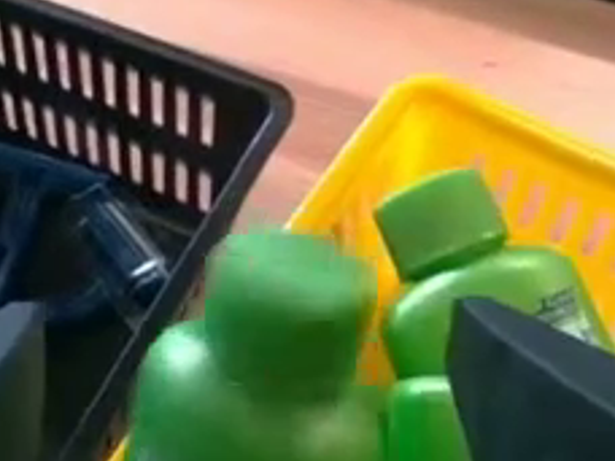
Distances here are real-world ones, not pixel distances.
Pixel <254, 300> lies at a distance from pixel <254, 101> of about 0.076 meters.
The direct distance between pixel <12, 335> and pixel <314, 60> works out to 0.188 meters.
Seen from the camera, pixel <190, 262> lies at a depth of 0.165 meters.
